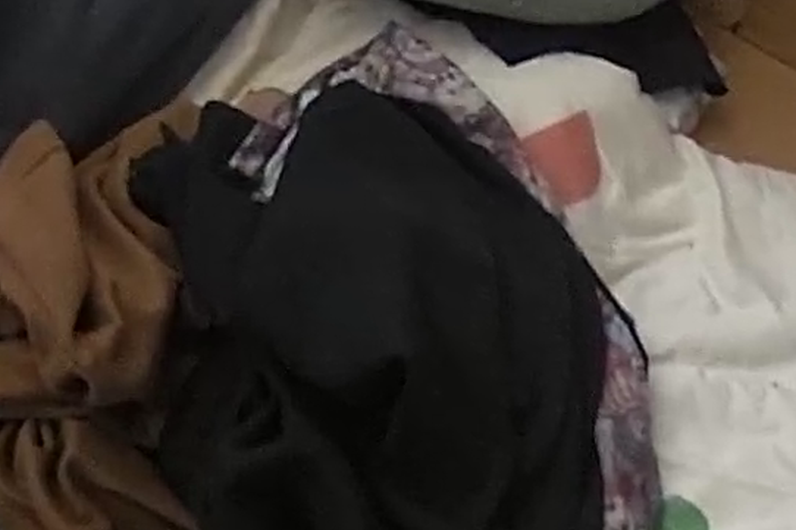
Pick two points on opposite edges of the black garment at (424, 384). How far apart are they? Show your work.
True size ~ 21.4 cm
Opposite edges: (169, 411), (603, 366)
Size in the image = sqrt((603 - 169)**2 + (411 - 366)**2) = 436 px
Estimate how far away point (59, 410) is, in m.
0.467
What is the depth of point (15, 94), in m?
0.543
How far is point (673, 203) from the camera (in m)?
0.678
